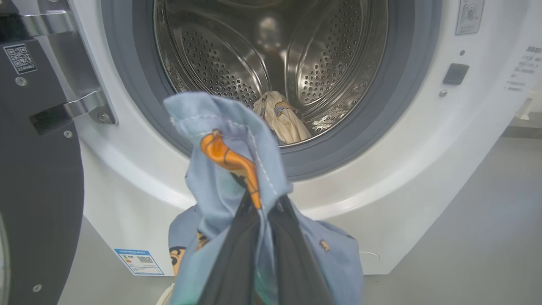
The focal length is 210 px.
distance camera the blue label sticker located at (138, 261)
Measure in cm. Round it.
39cm
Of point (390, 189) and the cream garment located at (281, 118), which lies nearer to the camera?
point (390, 189)
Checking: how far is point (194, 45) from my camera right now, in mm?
523mm
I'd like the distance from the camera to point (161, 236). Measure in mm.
343mm
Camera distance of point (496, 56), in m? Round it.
0.20m
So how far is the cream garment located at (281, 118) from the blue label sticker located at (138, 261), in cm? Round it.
39cm
